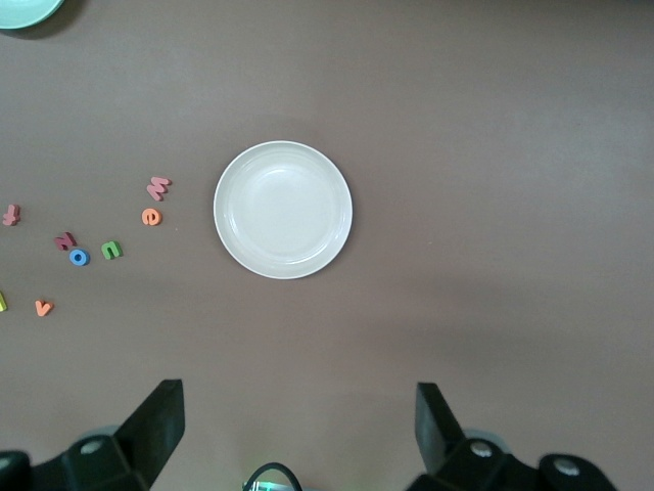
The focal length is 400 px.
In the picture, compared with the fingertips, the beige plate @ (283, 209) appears higher.
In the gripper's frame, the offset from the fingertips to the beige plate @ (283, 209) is 0.053 metres to the left, 0.066 metres up and 0.435 metres forward.
